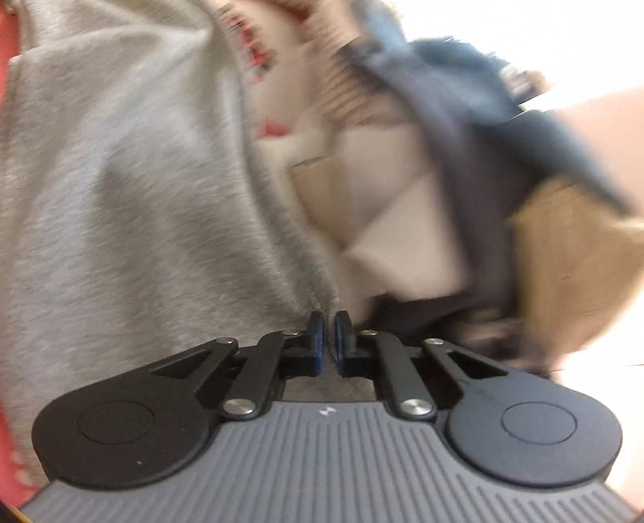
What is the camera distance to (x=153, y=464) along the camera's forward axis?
0.035 m

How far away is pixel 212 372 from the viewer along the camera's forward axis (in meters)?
0.067

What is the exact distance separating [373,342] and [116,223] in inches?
4.31

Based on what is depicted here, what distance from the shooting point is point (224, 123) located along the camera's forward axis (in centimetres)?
13.6

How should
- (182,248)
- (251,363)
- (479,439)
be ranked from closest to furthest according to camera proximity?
(479,439) → (251,363) → (182,248)

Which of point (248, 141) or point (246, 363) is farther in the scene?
point (248, 141)

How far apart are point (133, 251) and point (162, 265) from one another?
0.050 feet

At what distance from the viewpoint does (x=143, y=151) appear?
0.356 ft

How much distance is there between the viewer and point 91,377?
0.289 ft

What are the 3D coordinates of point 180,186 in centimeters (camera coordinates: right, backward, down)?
(-6.7, -12.1, -3.7)

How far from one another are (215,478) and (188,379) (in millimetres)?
32

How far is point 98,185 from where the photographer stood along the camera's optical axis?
9.2 cm

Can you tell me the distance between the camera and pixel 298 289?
0.142 m

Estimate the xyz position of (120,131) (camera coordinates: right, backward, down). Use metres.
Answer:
(-0.091, -0.098, -0.060)

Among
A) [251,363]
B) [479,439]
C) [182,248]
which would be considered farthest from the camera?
[182,248]

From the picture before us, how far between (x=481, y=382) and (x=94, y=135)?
0.159m

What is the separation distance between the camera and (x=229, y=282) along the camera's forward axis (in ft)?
0.437

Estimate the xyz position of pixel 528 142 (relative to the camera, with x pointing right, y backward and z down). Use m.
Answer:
(0.127, -0.149, -0.081)

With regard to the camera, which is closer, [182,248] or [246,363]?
[246,363]

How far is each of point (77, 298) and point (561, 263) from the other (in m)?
0.257

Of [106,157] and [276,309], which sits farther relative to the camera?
[276,309]

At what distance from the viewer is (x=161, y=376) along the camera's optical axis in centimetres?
6.6
